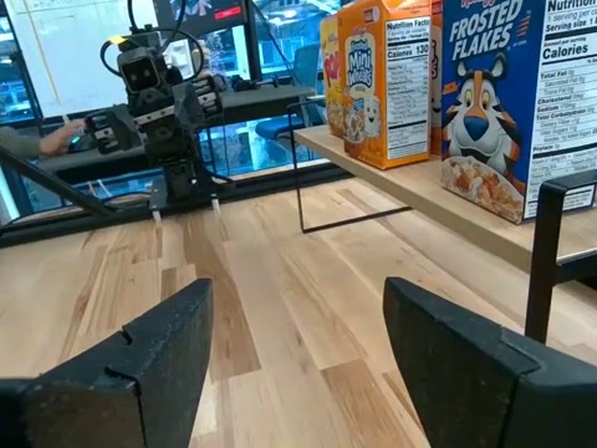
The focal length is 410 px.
In the wrist camera view, aligning the jaws with the blue cereal box located at (529,50) takes a move of 4 inches right and 3 inches up.
In the wrist camera view, aligning the jaws with the orange cereal box located at (327,54) takes a move of 2 inches right and 3 inches up.
Looking down the gripper's axis, the fingertips are behind the blue cereal box located at (529,50) by 4 inches.
